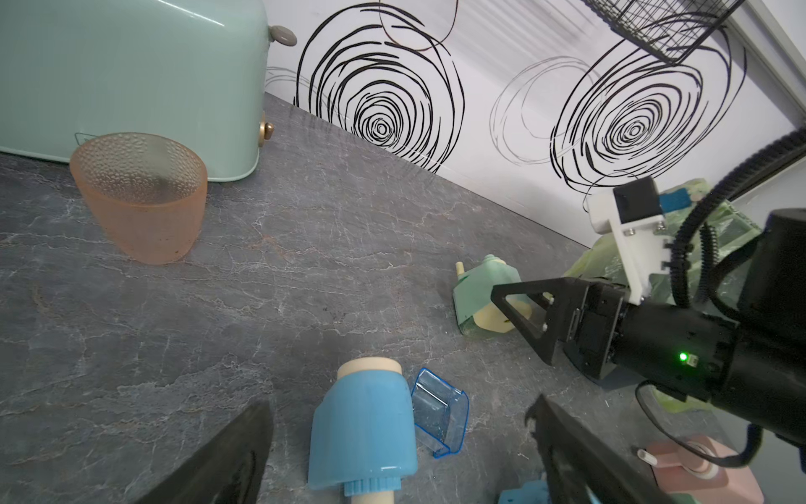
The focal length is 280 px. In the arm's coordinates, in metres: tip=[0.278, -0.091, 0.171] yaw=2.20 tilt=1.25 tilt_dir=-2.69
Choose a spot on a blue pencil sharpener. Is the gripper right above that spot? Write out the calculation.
Blue pencil sharpener: at (362, 427)
Going straight down, the gripper lands at: (291, 475)
Gap right in the image ≈ 0.021 m
Gap up in the image ≈ 0.016 m
Image right, in the arm's axes = (cos(yaw), sin(yaw)) = (cos(2.20), sin(2.20)) = (-0.589, 0.808)
Image up, in the arm's axes = (-sin(yaw), cos(yaw)) = (-0.808, -0.589)
Move = gap right × image right + gap up × image up = 0.021 × (-0.589, 0.808) + 0.016 × (-0.808, -0.589) = (-0.025, 0.008) m
Target = tip + move = (0.278, -0.091) + (-0.025, 0.008) = (0.253, -0.083) m
Length of the move = √((-0.025)² + 0.008²) = 0.026 m
Lined up (within 0.02 m)? 0.026 ≥ 0.02, so no
